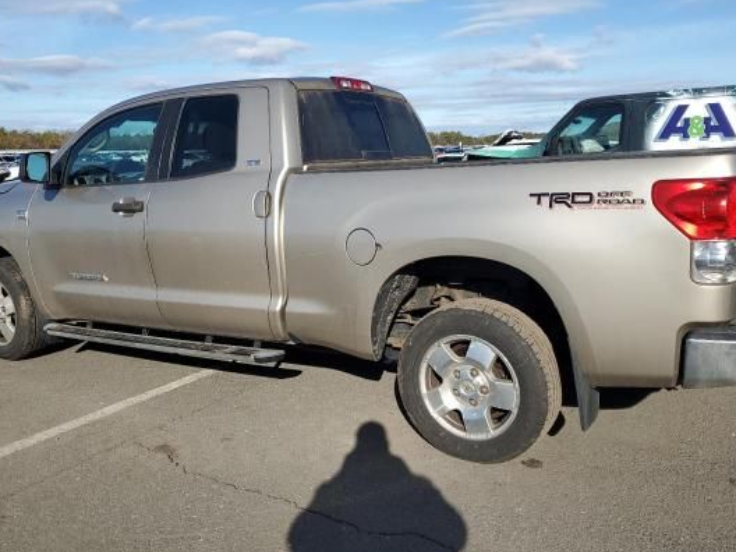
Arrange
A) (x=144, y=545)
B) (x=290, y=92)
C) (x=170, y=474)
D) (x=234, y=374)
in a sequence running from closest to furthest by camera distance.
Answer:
(x=144, y=545)
(x=170, y=474)
(x=290, y=92)
(x=234, y=374)

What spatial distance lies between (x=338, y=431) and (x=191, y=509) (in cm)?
109

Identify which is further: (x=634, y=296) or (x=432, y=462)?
(x=432, y=462)

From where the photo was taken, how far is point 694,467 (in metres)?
3.65

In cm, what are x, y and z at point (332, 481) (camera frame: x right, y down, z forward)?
(-18, 103, 364)

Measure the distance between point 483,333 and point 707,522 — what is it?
128 centimetres

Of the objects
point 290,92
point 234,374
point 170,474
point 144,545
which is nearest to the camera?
point 144,545

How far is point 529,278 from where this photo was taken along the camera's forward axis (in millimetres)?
3715

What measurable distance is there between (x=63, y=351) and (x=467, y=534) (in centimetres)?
427

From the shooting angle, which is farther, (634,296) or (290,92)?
(290,92)

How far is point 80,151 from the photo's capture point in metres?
5.30

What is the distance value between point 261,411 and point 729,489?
8.70ft

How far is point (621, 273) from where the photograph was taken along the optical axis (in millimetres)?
3235

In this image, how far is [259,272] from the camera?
428 centimetres

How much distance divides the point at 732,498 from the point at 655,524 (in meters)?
0.48

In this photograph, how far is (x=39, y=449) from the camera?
13.6 feet

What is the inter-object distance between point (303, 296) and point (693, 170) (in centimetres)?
214

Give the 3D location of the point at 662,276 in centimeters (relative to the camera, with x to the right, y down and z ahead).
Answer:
(127, 0, 316)

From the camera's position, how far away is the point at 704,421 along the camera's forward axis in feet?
13.9

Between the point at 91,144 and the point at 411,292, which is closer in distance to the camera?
the point at 411,292

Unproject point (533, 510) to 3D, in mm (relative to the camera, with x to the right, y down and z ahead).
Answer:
(743, 1057, 3283)

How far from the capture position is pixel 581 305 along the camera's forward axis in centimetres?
336

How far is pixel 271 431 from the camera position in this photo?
430cm
